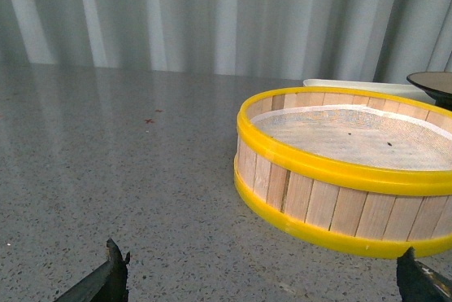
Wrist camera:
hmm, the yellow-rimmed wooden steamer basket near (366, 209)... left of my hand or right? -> Right
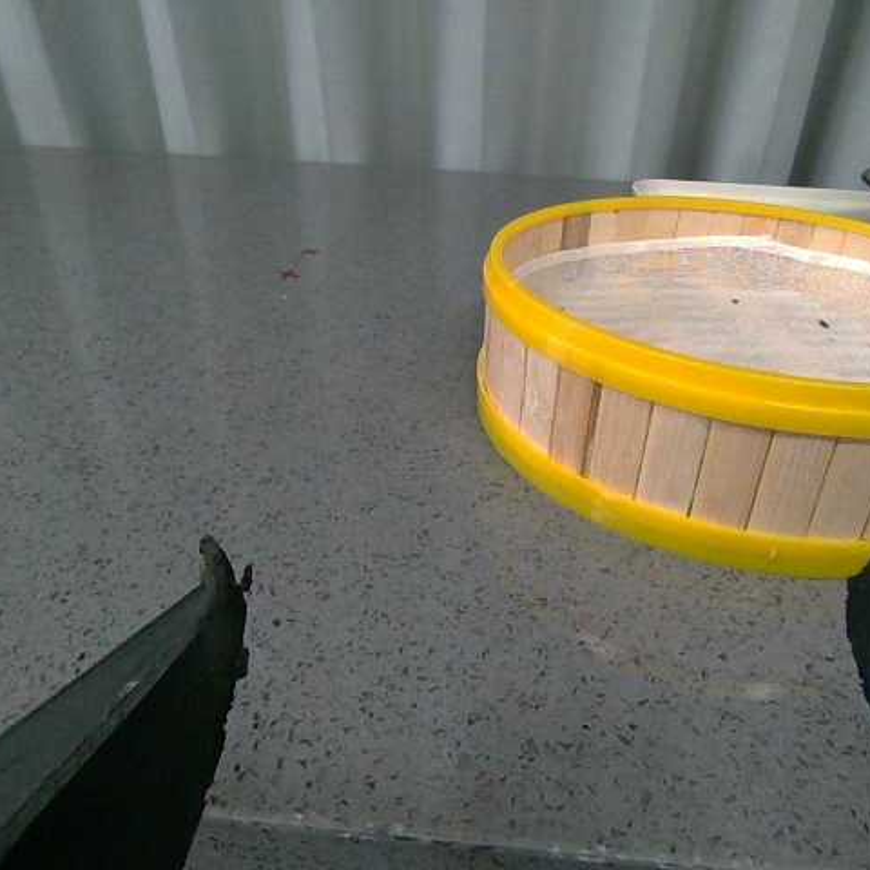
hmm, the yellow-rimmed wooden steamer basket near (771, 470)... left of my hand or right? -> Right
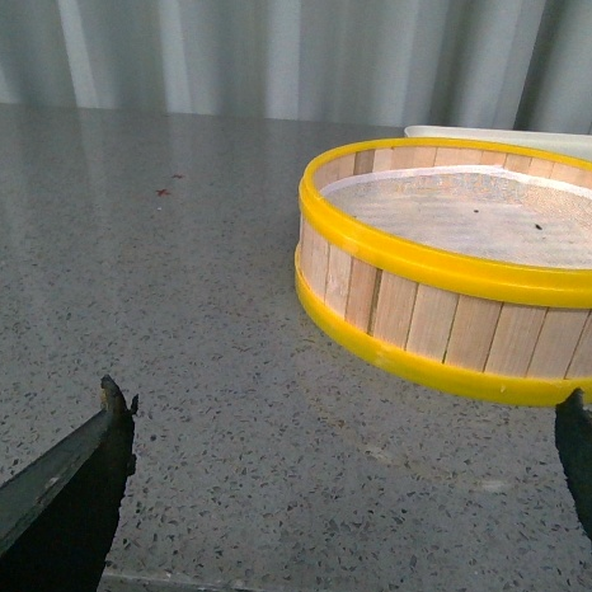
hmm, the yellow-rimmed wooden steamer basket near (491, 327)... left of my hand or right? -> Right
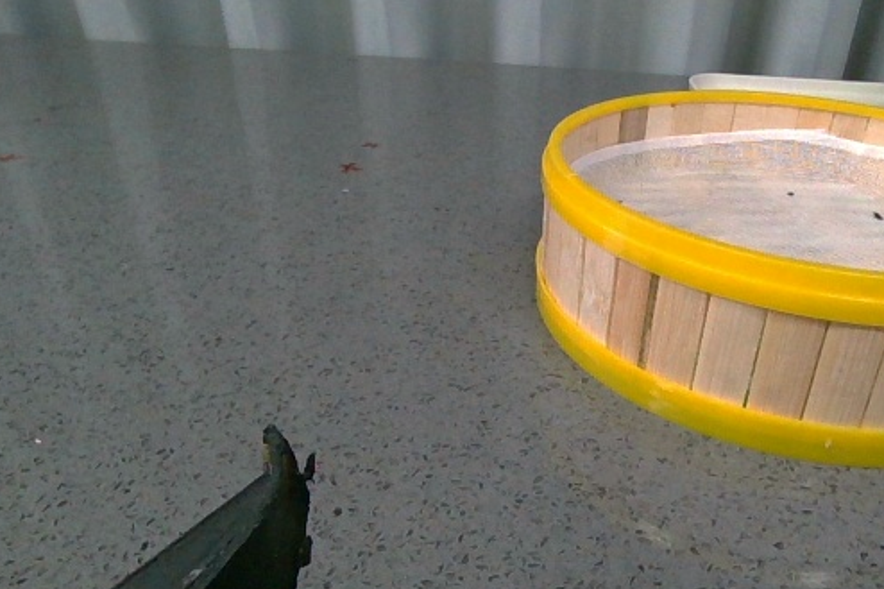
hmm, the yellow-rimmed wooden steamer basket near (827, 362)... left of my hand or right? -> Right
